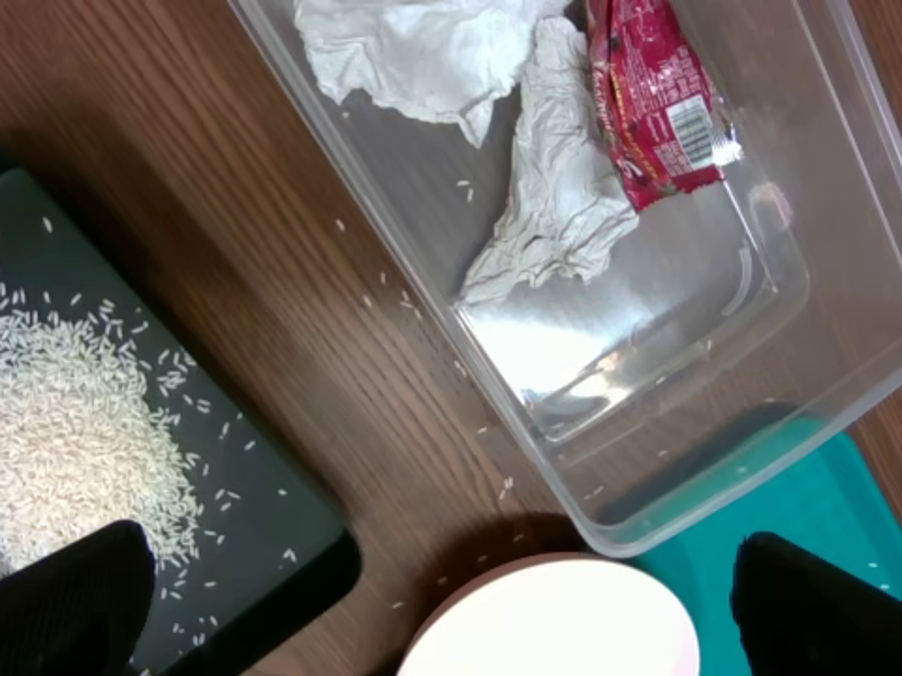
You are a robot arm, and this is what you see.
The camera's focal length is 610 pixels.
Suppose a sheet of paper hides the photo's right half. Would most of the teal tray at column 822, row 506 be hidden?
yes

Which side of the image centre is crowded by the teal tray at column 822, row 506, left or right?
right

